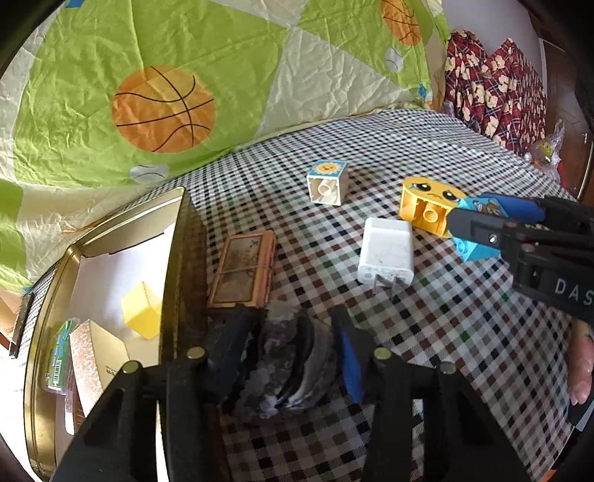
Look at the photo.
(1) How far is the surface at (397, 313) from me, looking through this camera?
Solution: 5.1 in
(2) Depth reading at the surface at (348, 148)?
Solution: 12.0 in
(3) Which one is more distant from the lens: the surface at (417, 207) or the surface at (259, 299)?
Solution: the surface at (417, 207)
(4) How far into the scene is the surface at (395, 333), counting from the camera?
Solution: 4.8 in
(5) the depth at the surface at (102, 303)?
Solution: 6.8 in
(6) Say the depth of the surface at (206, 166).
Solution: 14.1 in
(7) Kindly provide the distance between the surface at (348, 148) and the surface at (397, 313).
Solution: 10.3 in
